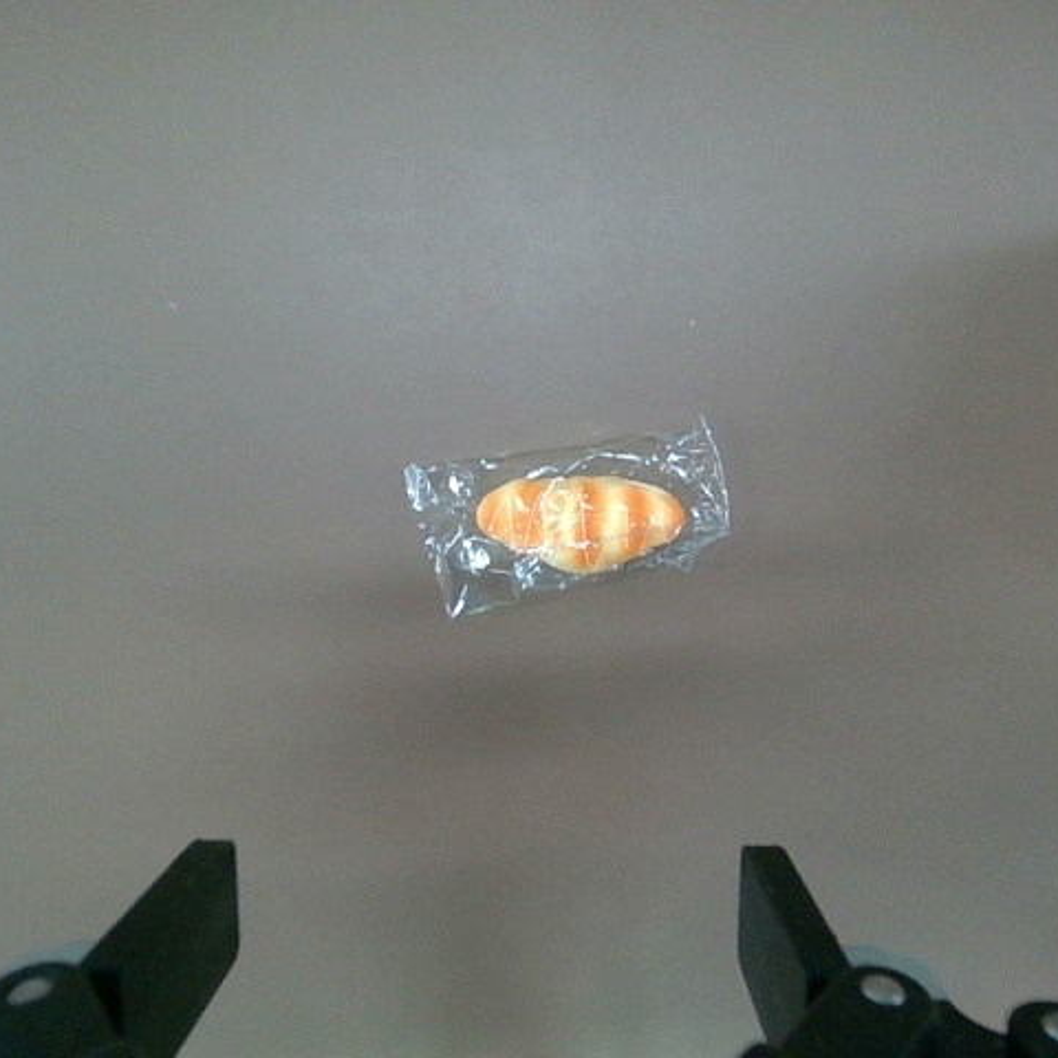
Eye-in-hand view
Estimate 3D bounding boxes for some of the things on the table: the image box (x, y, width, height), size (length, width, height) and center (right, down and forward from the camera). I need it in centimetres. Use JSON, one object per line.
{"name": "plastic wrapped bread", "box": [406, 421, 324, 196], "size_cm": [20.1, 9.8, 1.9], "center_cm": [2.9, -0.6, 55.7]}

